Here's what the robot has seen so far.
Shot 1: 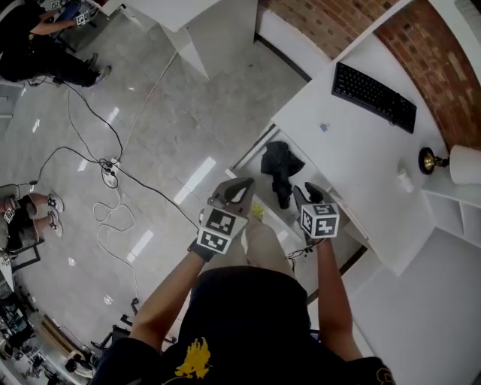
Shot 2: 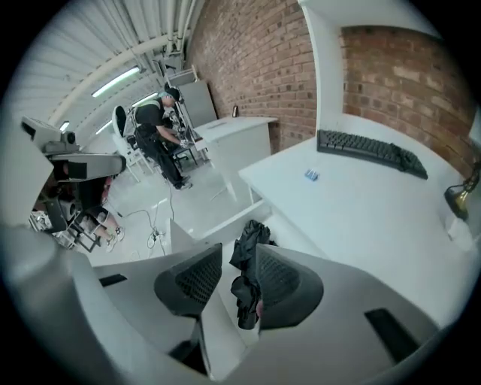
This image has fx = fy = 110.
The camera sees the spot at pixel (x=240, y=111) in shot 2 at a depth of 131 centimeters.
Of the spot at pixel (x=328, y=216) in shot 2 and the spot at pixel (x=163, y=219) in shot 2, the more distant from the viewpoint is the spot at pixel (x=163, y=219) in shot 2.
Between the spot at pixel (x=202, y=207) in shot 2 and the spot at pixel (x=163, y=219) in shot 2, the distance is 57 centimeters.
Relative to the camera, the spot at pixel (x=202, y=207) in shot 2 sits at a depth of 132 centimeters.
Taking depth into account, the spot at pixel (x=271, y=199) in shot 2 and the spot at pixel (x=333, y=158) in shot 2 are 24 centimeters apart.
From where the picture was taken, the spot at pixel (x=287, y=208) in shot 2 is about 20 centimeters away.
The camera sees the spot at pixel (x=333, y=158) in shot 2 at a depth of 27 centimeters.
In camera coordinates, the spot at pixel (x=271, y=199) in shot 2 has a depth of 22 centimeters.
